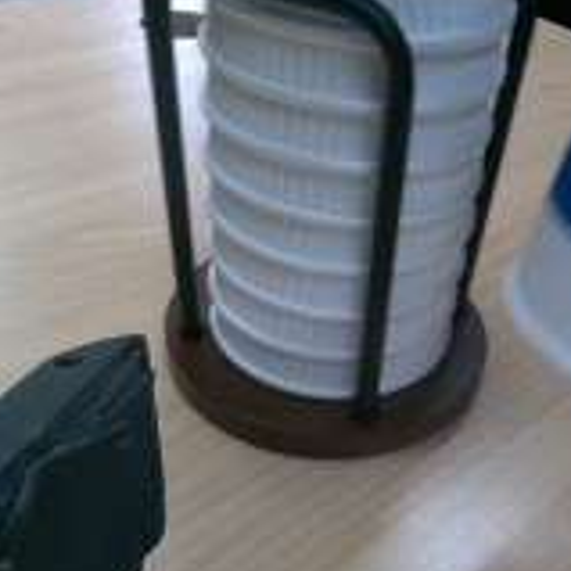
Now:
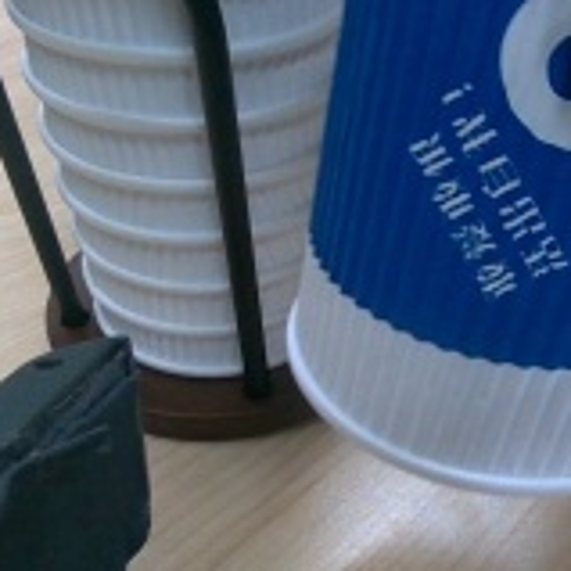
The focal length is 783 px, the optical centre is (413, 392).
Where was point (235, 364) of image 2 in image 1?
[349, 388]
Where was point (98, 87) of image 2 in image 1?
[280, 127]
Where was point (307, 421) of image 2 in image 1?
[406, 449]
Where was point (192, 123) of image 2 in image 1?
[362, 167]
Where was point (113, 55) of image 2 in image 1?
[302, 100]
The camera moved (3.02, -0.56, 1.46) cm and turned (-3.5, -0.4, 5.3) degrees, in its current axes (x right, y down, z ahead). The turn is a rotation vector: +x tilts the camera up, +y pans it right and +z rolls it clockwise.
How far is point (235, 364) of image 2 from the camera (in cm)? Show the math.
Same point in image 1: (349, 388)
Lens distortion: small
With the camera's turn undone = (349, 388) rotated by (3.5, 0.4, -5.3) degrees = (352, 346)
Shift in x = 352 - 235 = 117 px
Pixels from centre = 352 - 413 = -61 px
Depth = (focal length * move right - pixels from centre * move ahead) / shift = (783 * 3.02 - (-61) * 1.46) / 117 = (2364.66 - (-89.06)) / 117 = 2453.72 / 117 = 21.0 cm
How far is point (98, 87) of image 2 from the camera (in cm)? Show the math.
Same point in image 1: (280, 127)
Lens distortion: small
With the camera's turn undone = (280, 127) rotated by (3.5, 0.4, -5.3) degrees = (256, 87)
Shift in x = 256 - 98 = 158 px
Pixels from centre = 256 - 413 = -157 px
Depth = (focal length * move right - pixels from centre * move ahead) / shift = (783 * 3.02 - (-157) * 1.46) / 158 = (2364.66 - (-229.22)) / 158 = 2593.88 / 158 = 16.4 cm
